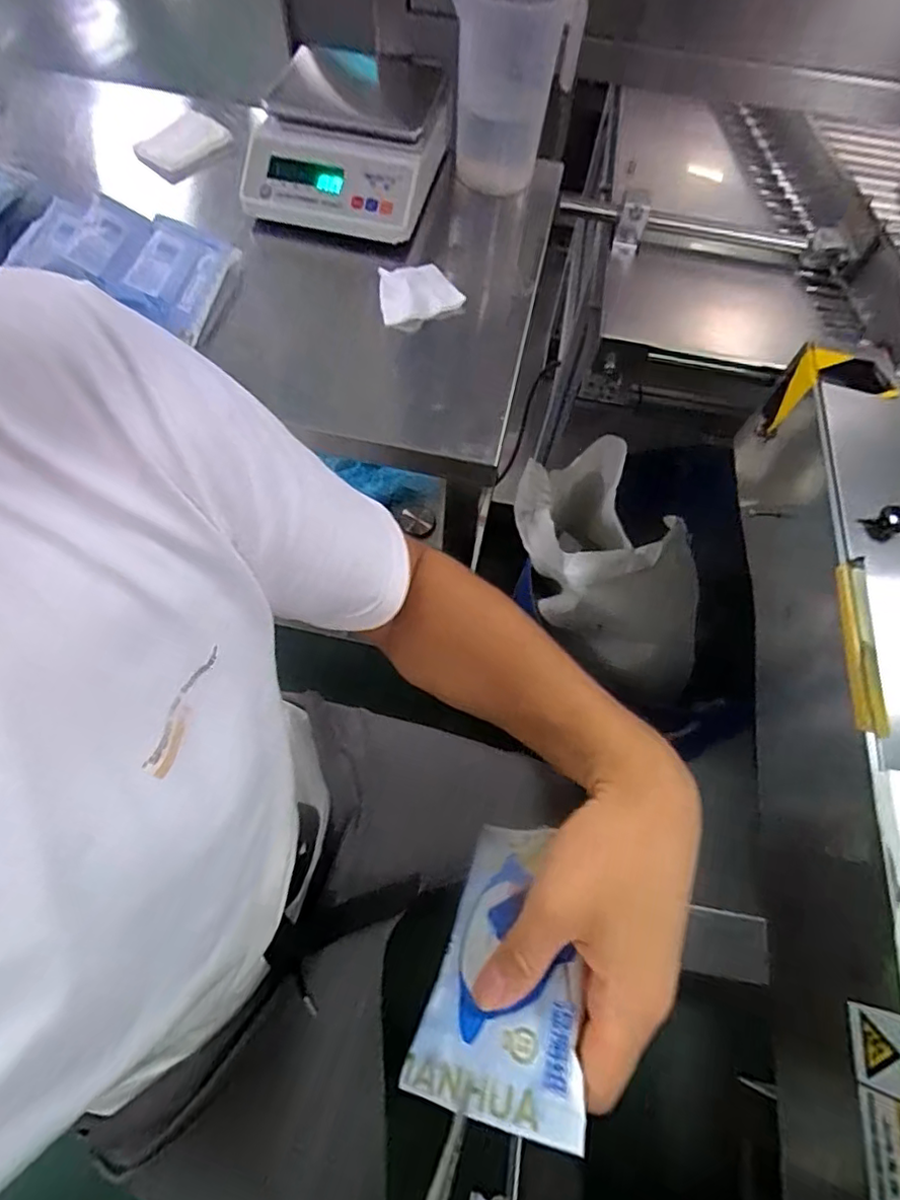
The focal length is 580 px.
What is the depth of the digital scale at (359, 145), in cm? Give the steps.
Endpoints: (254, 123), (444, 159)
Real span: about 21.1 cm
Span in the image = sqrt((444 - 254)^2 + (159 - 123)^2) = 193 px
Depth = focal length * real span / span in the image = 580 * 21.1 / 193 = 63.4 cm
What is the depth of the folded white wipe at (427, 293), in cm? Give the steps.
Endpoints: (378, 297), (466, 297)
Real span: about 9.0 cm
Span in the image = 466 - 378 = 88 px
Depth = focal length * real span / span in the image = 580 * 9.0 / 88 = 59.3 cm
